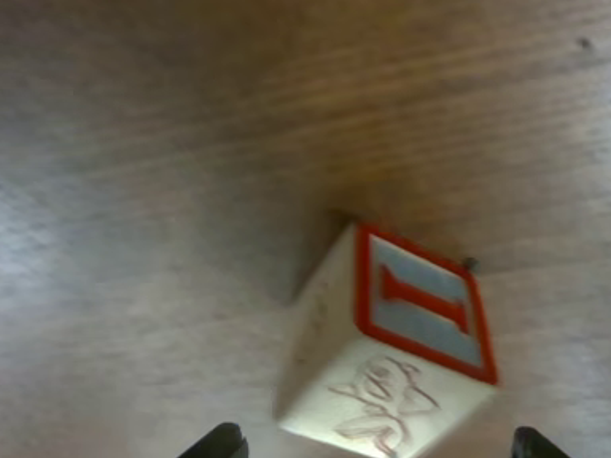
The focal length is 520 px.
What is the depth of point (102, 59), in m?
0.08
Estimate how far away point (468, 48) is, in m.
0.08
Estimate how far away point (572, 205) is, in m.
0.10
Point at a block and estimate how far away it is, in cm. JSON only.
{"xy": [390, 377], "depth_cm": 8.4}
